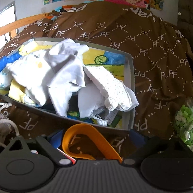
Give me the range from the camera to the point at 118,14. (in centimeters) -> Depth: 36.1 centimeters.
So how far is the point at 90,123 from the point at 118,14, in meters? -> My estimate is 0.449 meters.
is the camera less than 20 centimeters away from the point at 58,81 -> yep
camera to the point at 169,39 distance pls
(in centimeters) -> 30.9 centimeters.
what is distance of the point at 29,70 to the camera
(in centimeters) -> Its depth is about 14.5 centimeters.
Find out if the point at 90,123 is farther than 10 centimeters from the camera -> yep
